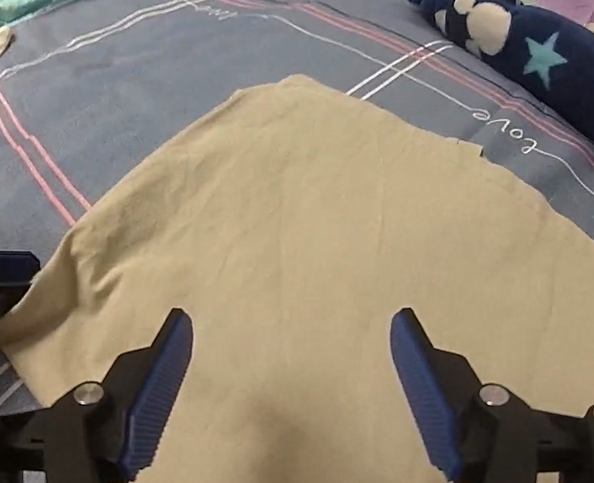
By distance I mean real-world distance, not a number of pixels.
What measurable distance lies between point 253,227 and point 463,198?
0.138m

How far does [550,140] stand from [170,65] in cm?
34.9

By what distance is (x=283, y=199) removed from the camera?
0.778 feet

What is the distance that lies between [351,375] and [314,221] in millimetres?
90

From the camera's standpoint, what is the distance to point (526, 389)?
181mm

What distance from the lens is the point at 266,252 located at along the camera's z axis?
216 mm

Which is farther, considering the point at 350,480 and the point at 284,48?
the point at 284,48

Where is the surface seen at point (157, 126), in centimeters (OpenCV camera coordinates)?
(-10.1, -8.3, 27.6)

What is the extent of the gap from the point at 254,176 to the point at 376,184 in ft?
0.249

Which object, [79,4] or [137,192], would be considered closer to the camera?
[137,192]

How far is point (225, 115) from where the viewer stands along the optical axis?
26.1 centimetres

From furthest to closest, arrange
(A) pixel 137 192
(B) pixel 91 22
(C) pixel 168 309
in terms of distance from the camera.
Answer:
(B) pixel 91 22, (A) pixel 137 192, (C) pixel 168 309

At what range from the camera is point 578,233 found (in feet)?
0.810

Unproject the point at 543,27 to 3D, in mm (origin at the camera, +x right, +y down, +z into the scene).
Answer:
(255, -213, 318)

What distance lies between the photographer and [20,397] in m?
0.157

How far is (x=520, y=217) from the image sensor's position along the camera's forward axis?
0.813 ft

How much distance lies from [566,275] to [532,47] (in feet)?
0.814

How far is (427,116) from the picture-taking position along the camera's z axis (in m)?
0.306

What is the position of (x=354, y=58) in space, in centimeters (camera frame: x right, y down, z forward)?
(5.4, -17.0, 35.1)

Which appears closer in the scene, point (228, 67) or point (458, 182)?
point (458, 182)

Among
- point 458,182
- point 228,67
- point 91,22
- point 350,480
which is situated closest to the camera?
point 350,480

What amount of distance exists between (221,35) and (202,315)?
1.013 feet

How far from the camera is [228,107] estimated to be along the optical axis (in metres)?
0.264
